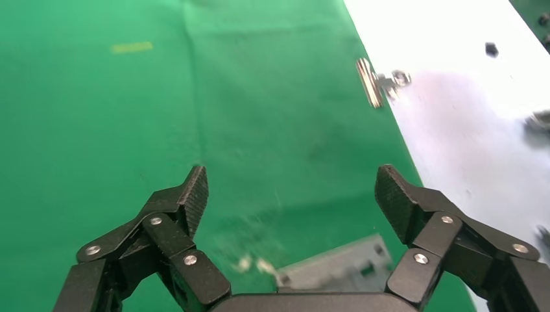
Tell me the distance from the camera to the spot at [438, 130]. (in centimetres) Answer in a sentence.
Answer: The spot at [438, 130] sits 37.5 centimeters from the camera.
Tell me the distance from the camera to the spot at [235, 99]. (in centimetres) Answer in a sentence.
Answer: The spot at [235, 99] sits 35.6 centimeters from the camera.
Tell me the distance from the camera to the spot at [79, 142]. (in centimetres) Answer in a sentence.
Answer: The spot at [79, 142] sits 31.4 centimeters from the camera.
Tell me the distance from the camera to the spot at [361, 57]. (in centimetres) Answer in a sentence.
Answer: The spot at [361, 57] sits 40.4 centimeters from the camera.
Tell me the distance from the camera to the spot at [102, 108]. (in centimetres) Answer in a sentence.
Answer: The spot at [102, 108] sits 33.2 centimeters from the camera.
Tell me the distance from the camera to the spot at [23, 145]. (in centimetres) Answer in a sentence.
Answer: The spot at [23, 145] sits 30.6 centimeters from the camera.
